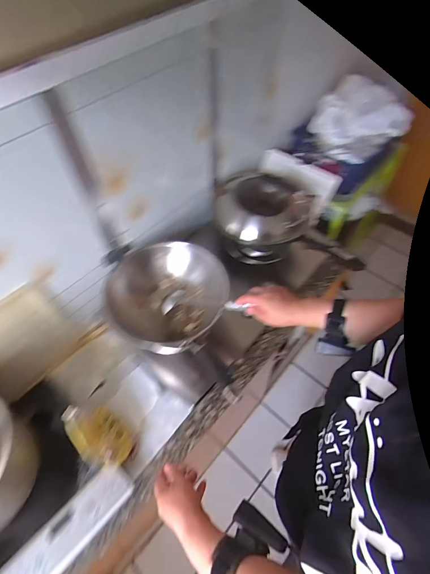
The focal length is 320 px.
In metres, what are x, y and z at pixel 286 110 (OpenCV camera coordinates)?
(0.245, -0.603, 1.086)

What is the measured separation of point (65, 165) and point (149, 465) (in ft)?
2.204

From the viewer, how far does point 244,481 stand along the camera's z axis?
3.979 ft

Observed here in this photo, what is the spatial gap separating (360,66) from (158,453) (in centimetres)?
129.5

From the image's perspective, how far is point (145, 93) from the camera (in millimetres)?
606

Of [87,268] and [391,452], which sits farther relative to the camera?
[87,268]

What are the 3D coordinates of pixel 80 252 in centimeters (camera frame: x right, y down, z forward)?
(-30.9, -8.0, 73.0)

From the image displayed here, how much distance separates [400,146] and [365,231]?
66.0cm

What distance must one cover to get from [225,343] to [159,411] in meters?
0.252

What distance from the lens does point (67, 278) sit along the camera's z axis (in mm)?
738

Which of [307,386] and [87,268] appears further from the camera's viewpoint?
[307,386]

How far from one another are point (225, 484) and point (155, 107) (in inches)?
49.58

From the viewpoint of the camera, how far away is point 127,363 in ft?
2.793

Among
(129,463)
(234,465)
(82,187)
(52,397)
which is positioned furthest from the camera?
(234,465)

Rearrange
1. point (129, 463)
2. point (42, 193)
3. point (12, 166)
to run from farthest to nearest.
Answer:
point (129, 463), point (42, 193), point (12, 166)

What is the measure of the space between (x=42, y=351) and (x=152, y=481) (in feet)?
1.325

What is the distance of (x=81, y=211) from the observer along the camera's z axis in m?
0.673

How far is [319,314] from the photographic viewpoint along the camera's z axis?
57.5 centimetres

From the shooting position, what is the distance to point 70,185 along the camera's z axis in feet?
2.042

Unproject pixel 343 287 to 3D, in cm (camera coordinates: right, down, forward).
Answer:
(48.4, 0.1, 119.5)

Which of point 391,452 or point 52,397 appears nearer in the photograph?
point 391,452

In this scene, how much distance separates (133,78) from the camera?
0.554 meters

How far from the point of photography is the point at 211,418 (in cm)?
79.7
